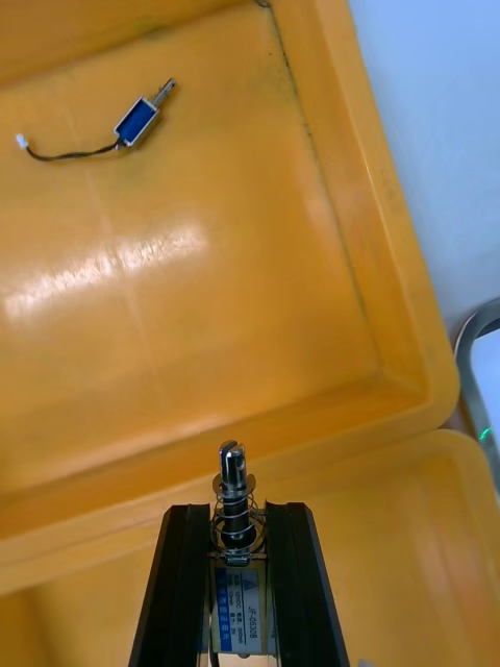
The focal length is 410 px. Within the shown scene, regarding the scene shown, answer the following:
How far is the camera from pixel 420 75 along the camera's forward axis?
0.904ft

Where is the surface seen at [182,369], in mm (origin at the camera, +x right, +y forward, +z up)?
(-40, 288, -32)

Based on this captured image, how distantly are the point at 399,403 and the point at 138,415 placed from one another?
17.4cm

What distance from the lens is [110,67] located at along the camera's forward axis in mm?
274

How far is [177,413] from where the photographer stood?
289 mm

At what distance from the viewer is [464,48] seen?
27.4 centimetres

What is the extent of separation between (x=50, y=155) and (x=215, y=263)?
134 millimetres

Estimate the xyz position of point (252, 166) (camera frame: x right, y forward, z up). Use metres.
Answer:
(0.009, 0.279, 0.107)

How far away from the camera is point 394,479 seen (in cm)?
29.2

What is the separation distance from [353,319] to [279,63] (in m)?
0.181

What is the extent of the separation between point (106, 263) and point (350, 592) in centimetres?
29.6

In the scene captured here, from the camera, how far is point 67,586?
11.66 inches

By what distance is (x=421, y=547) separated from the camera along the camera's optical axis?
295 mm

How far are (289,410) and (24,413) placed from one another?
0.615 feet

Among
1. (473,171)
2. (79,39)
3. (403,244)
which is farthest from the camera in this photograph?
(473,171)

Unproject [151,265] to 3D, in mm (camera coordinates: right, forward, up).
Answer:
(-61, 283, 40)

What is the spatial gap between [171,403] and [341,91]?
0.219 m

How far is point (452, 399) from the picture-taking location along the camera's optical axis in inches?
8.75

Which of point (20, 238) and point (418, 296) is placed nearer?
point (418, 296)

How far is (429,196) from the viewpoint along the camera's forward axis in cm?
28.1

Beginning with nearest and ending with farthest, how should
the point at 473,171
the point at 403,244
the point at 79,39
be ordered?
the point at 403,244, the point at 79,39, the point at 473,171
